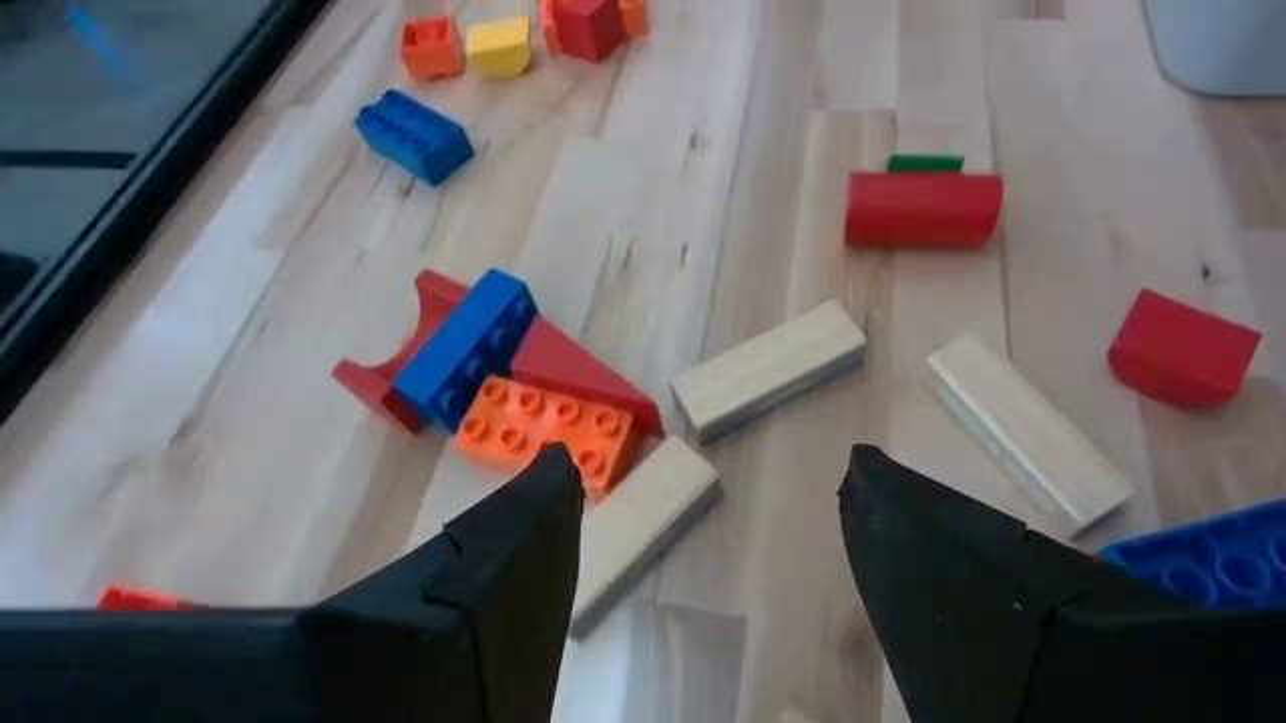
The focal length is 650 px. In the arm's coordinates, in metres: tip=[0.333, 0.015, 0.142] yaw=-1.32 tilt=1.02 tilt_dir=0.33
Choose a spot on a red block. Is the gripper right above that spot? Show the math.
Red block: pixel (1180, 354)
Where the gripper would land: (737, 671)
Error right in the image ≈ 0.163 m
Error up in the image ≈ 0.089 m
Image right, in the arm's axes = (cos(yaw), sin(yaw)) = (cos(-1.32), sin(-1.32)) = (0.248, -0.969)
Image up, in the arm's axes = (-sin(yaw), cos(yaw)) = (0.969, 0.248)
Move = error right × image right + error up × image up = 0.163 × (0.248, -0.969) + 0.089 × (0.969, 0.248) = (0.127, -0.136) m
Target = tip + move = (0.333, 0.015) + (0.127, -0.136) = (0.460, -0.121) m
Length of the move = √(0.127² + (-0.136)²) = 0.186 m
Lined up (within 0.02 m)? 0.186 ≥ 0.02, so no
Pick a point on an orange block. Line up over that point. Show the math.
Orange block: pixel (525, 418)
Where the gripper would land: (737, 671)
Error right in the image ≈ -0.072 m
Error up in the image ≈ 0.086 m
Image right, in the arm's axes = (cos(yaw), sin(yaw)) = (cos(-1.32), sin(-1.32)) = (0.248, -0.969)
Image up, in the arm's axes = (-sin(yaw), cos(yaw)) = (0.969, 0.248)
Move = error right × image right + error up × image up = -0.072 × (0.248, -0.969) + 0.086 × (0.969, 0.248) = (0.065, 0.091) m
Target = tip + move = (0.333, 0.015) + (0.065, 0.091) = (0.398, 0.106) m
Length of the move = √(0.065² + 0.091²) = 0.112 m
Lined up before the move (within 0.02 m)? 0.112 ≥ 0.02, so no
